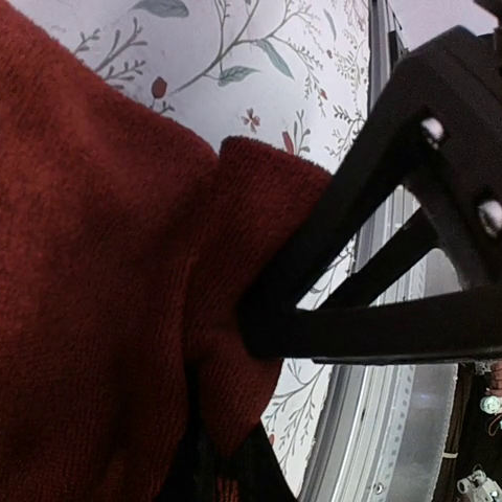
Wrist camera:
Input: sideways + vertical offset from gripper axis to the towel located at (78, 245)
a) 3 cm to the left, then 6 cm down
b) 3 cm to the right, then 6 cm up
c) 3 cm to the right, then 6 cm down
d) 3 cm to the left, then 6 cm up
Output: d)
